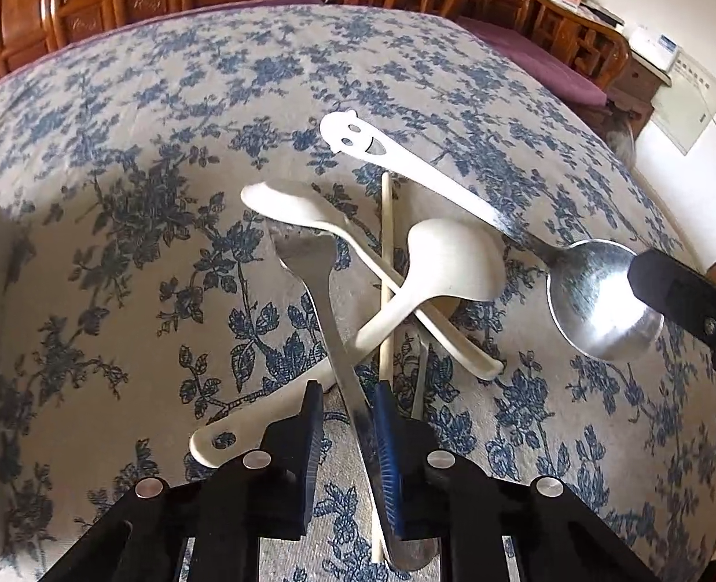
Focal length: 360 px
[request] Relative to the camera, is pixel (299, 567) farther off than pixel (223, 131)? Return JSON.
[reply] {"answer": false}
[request] I want to know how far pixel (559, 185) is from the camera. Answer in centimeters. Return JSON.
[reply] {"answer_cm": 24.3}
[request] how far is it pixel (539, 168) to pixel (469, 33)
Answer in centimeters. Return JSON.
[reply] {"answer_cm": 41.0}
[request] Please tell me the depth of pixel (433, 199) as seen from the camera. Answer in centimeters. Return JSON.
[reply] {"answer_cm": 20.4}
[request] Which is at less depth: pixel (185, 156) or pixel (539, 168)? Return JSON.
[reply] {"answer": "pixel (185, 156)"}
[request] Please verify whether the lens is less than 100 cm from pixel (469, 33). Return JSON.
[reply] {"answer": true}
